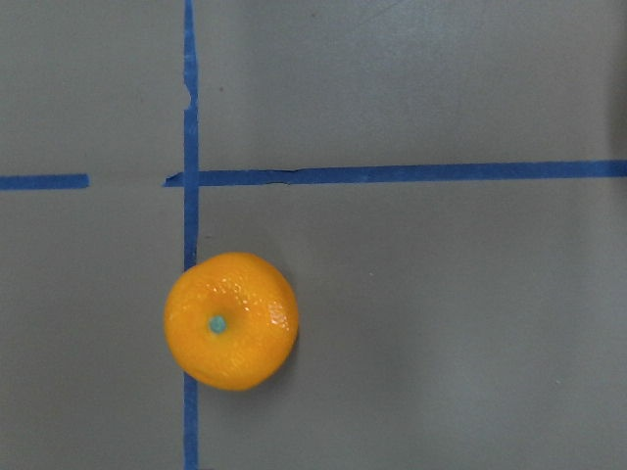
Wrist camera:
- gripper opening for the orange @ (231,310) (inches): 2.9
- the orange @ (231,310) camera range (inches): 9.3
